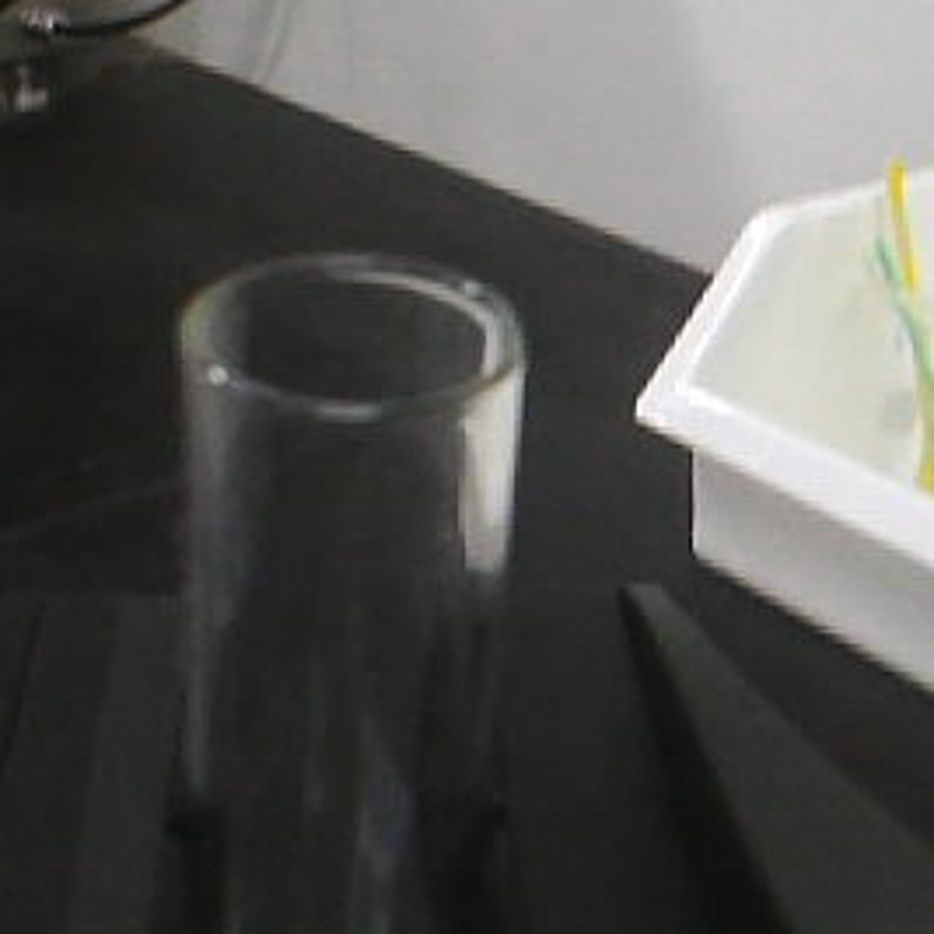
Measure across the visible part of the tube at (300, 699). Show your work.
True span ~ 1.7 cm
Endpoints: (182, 698), (487, 701)
Span in the image = sqrt((487 - 182)**2 + (701 - 698)**2) = 305 px
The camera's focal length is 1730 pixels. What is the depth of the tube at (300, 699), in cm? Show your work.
Depth = focal length * true span / span in the image = 1730 * 1.7 / 305 = 9.6 cm
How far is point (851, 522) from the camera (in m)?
0.500
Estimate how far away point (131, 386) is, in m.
0.728
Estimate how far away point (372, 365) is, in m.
0.101
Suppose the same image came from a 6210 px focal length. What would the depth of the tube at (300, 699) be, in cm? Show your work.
Depth = focal length * true span / span in the image = 6210 * 1.7 / 305 = 34.6 cm
